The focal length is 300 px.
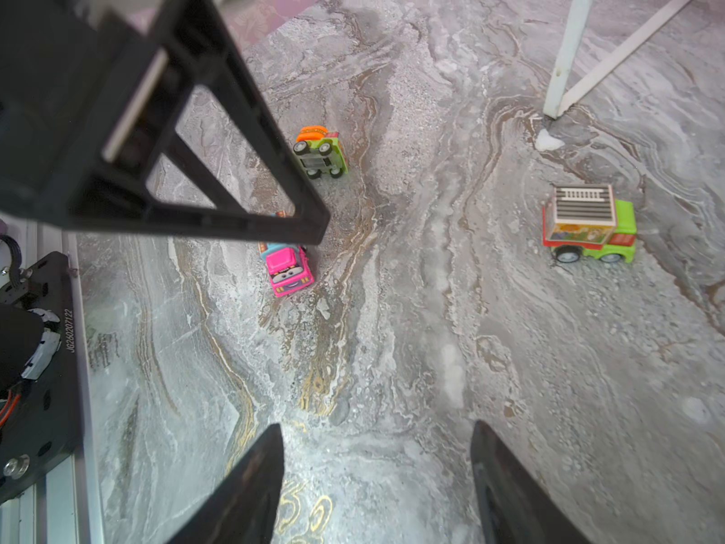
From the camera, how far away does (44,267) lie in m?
0.31

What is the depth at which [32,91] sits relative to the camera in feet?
0.20

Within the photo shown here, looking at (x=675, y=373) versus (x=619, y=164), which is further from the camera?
(x=619, y=164)

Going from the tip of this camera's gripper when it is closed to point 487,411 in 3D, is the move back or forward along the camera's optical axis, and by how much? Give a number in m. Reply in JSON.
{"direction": "forward", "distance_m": 0.072}

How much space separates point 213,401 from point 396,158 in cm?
22.4

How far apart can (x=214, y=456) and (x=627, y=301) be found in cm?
26.6

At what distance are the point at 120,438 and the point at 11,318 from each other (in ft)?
0.43

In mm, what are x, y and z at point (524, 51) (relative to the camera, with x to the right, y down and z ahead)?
(151, -191, 275)

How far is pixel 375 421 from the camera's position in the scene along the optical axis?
0.596 ft

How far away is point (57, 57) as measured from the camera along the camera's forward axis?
0.07 meters

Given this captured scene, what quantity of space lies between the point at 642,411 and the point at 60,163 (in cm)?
23.7

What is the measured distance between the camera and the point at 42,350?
0.25 meters

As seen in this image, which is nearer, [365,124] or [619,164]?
[619,164]

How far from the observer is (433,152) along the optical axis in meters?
0.25

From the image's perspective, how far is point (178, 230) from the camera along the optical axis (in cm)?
8.8

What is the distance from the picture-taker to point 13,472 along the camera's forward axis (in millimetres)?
218

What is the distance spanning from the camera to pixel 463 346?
0.608ft

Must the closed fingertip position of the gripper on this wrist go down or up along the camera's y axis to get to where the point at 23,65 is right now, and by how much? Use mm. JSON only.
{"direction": "up", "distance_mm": 88}

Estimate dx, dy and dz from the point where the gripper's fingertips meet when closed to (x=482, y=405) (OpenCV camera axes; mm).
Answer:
(63, 20, 74)

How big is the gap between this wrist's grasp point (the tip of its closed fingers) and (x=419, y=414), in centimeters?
9.0

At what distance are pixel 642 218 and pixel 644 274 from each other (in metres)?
0.04

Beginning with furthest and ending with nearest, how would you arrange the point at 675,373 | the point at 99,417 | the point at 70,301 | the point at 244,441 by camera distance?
the point at 70,301
the point at 99,417
the point at 244,441
the point at 675,373

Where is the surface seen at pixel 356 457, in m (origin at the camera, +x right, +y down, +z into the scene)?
(-0.003, 0.099, 0.177)

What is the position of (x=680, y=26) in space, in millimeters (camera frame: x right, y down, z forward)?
(264, -189, 239)

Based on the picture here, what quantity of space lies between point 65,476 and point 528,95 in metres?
0.44

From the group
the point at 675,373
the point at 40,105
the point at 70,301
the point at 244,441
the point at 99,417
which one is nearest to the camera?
the point at 40,105

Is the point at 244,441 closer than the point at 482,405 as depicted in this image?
No
